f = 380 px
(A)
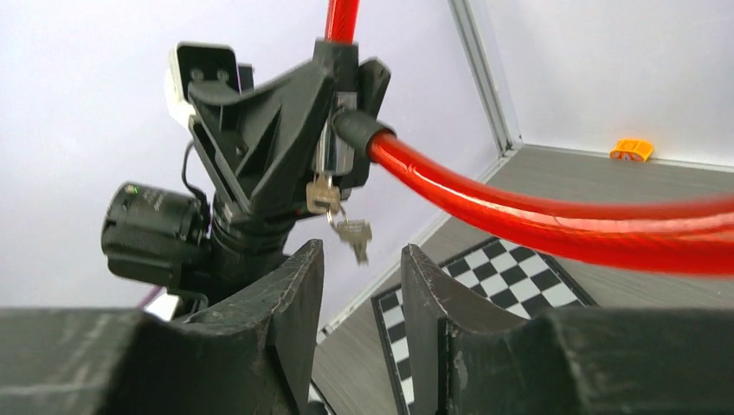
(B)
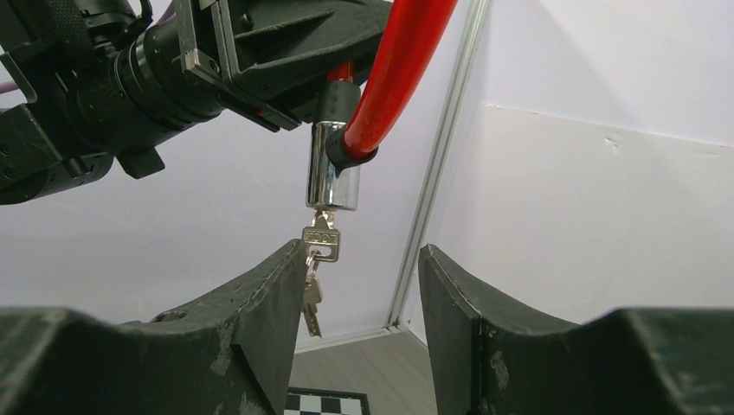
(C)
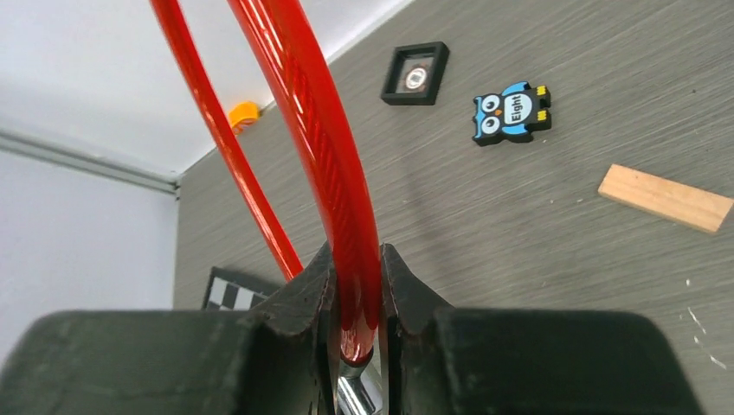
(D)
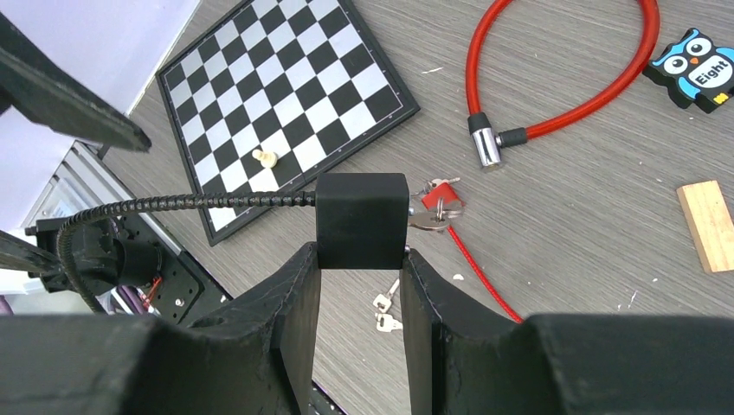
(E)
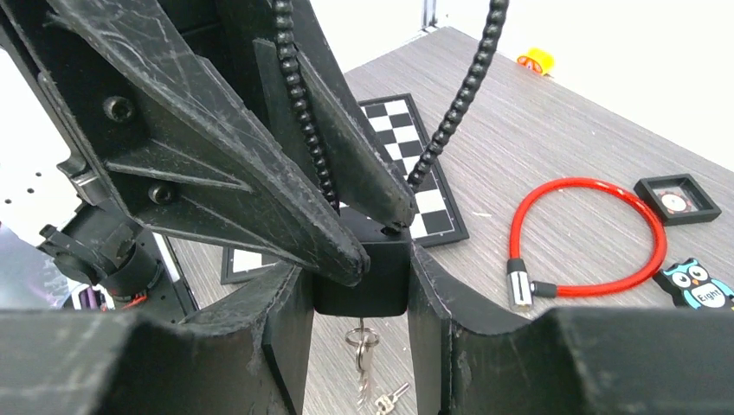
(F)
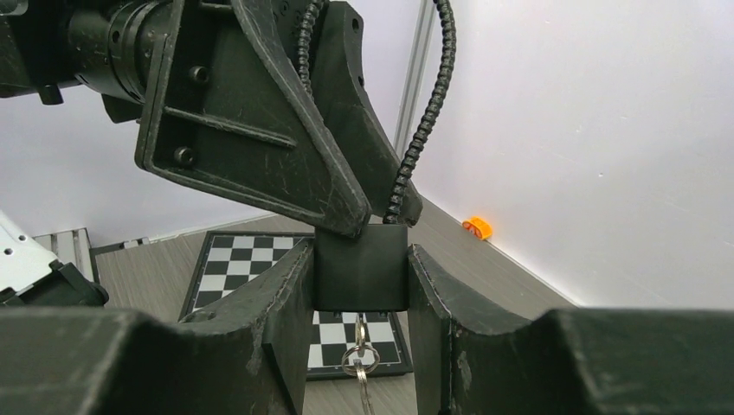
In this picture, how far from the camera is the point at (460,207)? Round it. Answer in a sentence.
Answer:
The point at (460,207) is at a depth of 91 cm.
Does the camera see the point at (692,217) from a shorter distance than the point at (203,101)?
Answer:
no
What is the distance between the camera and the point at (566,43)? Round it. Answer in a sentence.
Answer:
The estimated depth of the point at (566,43) from the camera is 65 cm.
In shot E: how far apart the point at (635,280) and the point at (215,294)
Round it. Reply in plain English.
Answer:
Straight-line distance, the point at (635,280) to the point at (215,294): 51 cm.
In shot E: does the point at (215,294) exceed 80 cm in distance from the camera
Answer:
no
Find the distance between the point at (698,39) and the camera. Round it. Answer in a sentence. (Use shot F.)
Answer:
The camera sees the point at (698,39) at a depth of 52 cm.
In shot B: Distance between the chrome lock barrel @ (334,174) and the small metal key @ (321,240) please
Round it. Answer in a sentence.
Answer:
As the crow flies, the chrome lock barrel @ (334,174) to the small metal key @ (321,240) is 3 cm.
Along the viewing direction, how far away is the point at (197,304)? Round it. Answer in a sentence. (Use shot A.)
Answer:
The point at (197,304) is at a depth of 30 cm.
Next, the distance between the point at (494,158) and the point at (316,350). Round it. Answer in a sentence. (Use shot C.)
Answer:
The 3D distance between the point at (494,158) and the point at (316,350) comes to 34 cm.
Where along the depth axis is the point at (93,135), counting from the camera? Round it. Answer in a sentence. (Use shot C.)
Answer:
The scene depth at the point at (93,135) is 68 cm.
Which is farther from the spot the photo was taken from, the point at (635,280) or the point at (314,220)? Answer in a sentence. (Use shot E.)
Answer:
Depth comparison of the point at (635,280) and the point at (314,220): the farther is the point at (635,280).
